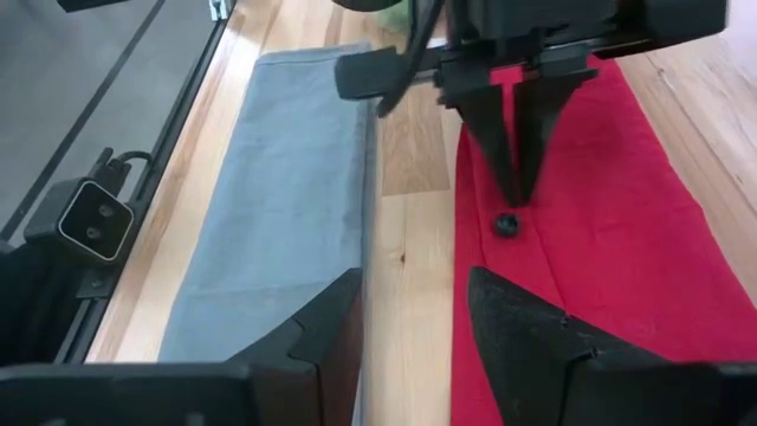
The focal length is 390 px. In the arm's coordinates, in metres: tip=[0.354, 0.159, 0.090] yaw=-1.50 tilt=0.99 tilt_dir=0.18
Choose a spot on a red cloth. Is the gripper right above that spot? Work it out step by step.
Red cloth: pixel (613, 252)
Going straight down, the gripper lands at: (434, 370)
Error right in the image: about 0.099 m
Error up in the image: about 0.054 m
Image right, in the arm's axes = (cos(yaw), sin(yaw)) = (cos(-1.50), sin(-1.50)) = (0.071, -0.997)
Image up, in the arm's axes = (-sin(yaw), cos(yaw)) = (0.997, 0.071)
Move = error right * image right + error up * image up = 0.099 * (0.071, -0.997) + 0.054 * (0.997, 0.071) = (0.061, -0.095) m
Target = tip + move = (0.354, 0.159) + (0.061, -0.095) = (0.415, 0.064) m
Length of the move = sqrt(0.061^2 + (-0.095)^2) = 0.113 m
Lined up (within 0.02 m)? 0.113 >= 0.02, so no
